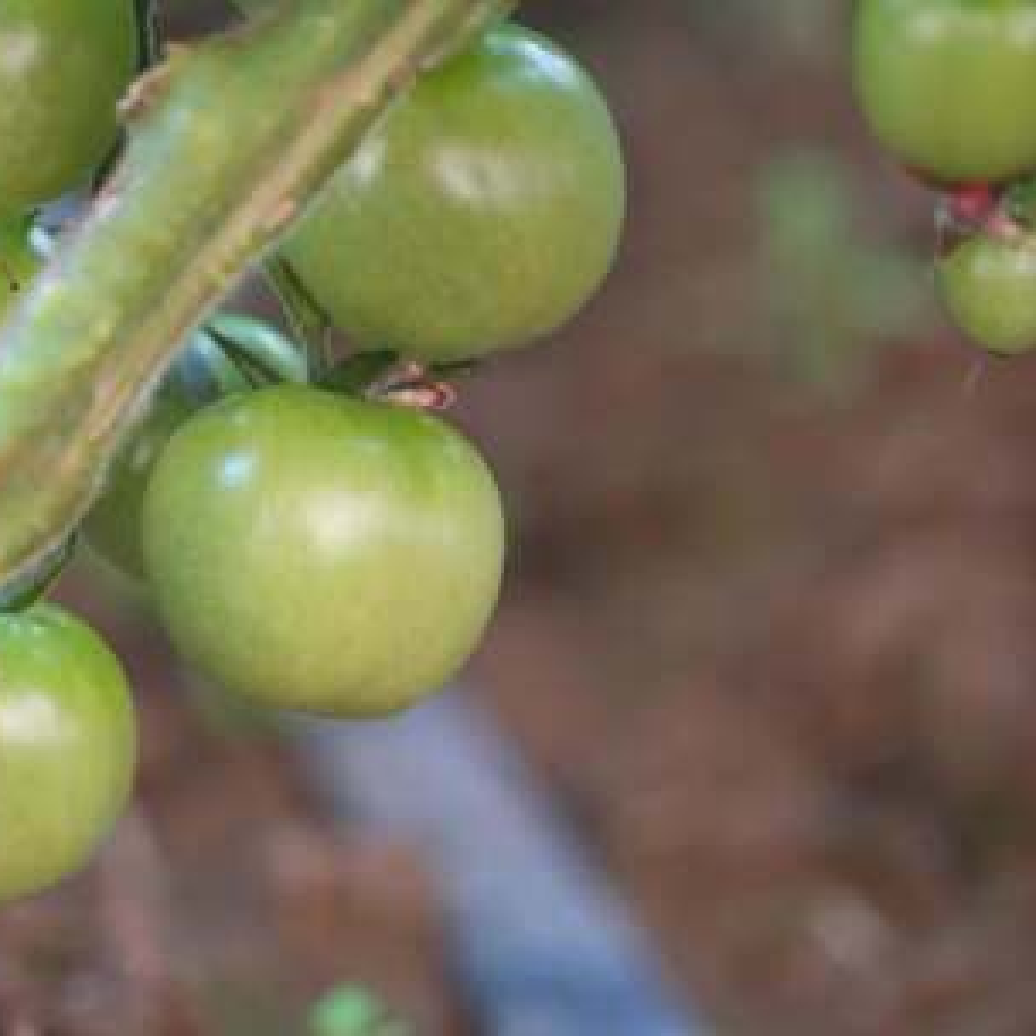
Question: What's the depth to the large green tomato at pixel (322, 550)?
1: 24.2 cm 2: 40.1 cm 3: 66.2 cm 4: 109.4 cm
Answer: 3: 66.2 cm

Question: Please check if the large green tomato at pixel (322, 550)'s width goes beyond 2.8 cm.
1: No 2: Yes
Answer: 2: Yes

